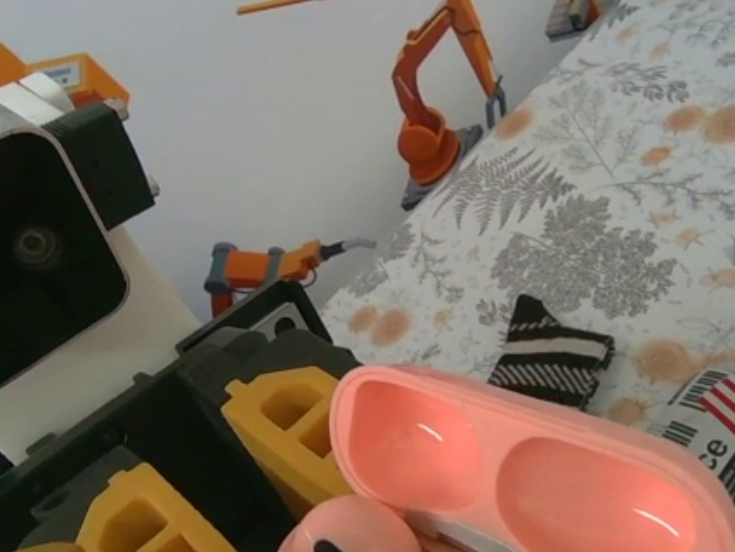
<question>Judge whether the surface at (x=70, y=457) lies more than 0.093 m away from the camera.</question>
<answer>Yes.</answer>
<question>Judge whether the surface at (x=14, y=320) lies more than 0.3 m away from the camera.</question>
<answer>No.</answer>
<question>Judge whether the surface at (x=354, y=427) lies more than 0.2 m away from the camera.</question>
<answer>No.</answer>
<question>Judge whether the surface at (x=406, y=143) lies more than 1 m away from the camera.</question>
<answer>No.</answer>
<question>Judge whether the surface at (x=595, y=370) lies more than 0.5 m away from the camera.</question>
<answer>No.</answer>
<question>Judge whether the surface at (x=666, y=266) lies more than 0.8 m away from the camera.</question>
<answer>No.</answer>
